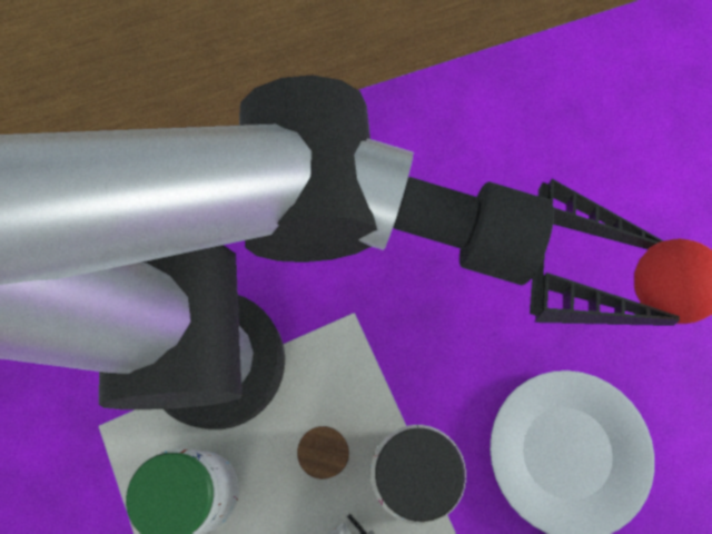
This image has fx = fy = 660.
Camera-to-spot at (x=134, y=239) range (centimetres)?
about 34.9 centimetres
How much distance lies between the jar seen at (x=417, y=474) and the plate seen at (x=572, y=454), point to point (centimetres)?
about 18.2 centimetres
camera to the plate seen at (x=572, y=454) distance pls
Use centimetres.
about 61.7 centimetres
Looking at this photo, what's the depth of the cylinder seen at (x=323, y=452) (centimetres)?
about 57.4 centimetres
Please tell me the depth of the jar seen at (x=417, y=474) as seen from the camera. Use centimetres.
about 52.0 centimetres
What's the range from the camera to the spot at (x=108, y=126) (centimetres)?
about 152.7 centimetres
